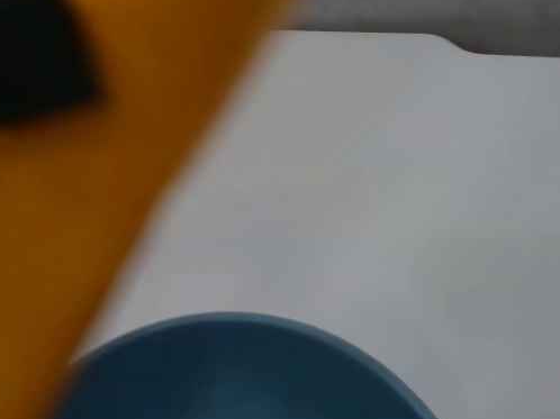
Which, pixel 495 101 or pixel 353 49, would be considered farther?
pixel 353 49

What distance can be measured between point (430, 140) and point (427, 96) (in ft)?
0.179

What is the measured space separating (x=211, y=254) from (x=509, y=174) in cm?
20.1

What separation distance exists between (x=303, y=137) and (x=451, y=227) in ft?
0.526

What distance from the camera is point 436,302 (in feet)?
1.220

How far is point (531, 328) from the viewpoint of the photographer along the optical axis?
341 millimetres

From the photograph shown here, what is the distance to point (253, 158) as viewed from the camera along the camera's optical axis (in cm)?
52.6

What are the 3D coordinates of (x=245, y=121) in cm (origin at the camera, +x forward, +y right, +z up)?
(56.9, -2.8, 7.3)

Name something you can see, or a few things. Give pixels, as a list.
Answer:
- bowl [250,411]
- banana [92,230]

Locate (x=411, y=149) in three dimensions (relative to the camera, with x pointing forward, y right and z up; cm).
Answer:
(47.2, 9.1, 4.2)

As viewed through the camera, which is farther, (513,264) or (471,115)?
(471,115)

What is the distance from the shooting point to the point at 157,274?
46.6 cm

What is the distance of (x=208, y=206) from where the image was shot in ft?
1.648

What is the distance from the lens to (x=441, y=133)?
0.475 m

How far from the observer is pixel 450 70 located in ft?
1.729

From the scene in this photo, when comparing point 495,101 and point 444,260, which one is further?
point 495,101

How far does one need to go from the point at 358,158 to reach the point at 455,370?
0.189 meters

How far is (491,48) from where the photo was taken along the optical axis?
0.561m
